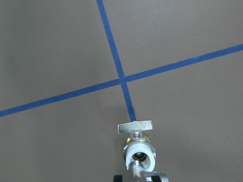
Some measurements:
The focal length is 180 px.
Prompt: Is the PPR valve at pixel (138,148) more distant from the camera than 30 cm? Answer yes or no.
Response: No

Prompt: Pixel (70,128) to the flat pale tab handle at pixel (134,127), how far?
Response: 13 cm

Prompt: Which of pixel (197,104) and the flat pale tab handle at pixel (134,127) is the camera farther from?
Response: Pixel (197,104)

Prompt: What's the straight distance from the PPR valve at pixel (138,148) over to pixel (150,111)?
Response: 10 cm

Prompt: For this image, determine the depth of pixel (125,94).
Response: 30 cm

